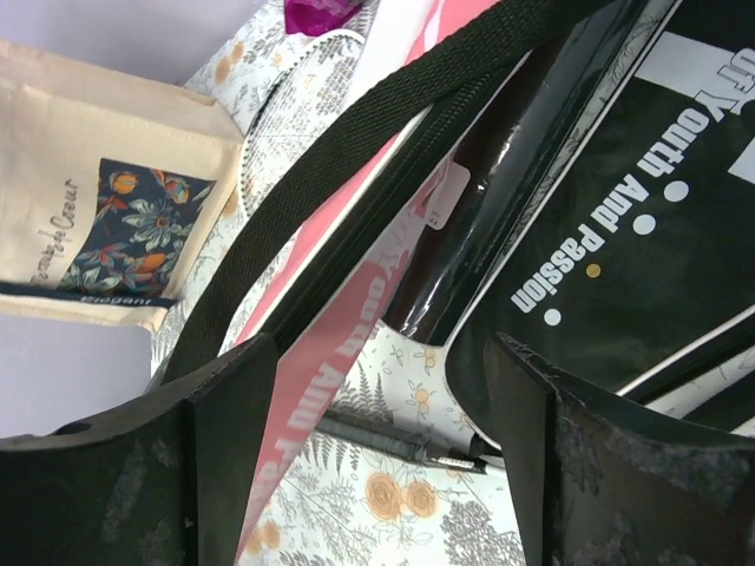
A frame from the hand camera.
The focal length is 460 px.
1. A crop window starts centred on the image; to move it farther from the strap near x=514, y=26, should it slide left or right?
left
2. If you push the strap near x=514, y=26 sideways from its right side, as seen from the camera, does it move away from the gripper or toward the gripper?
toward the gripper
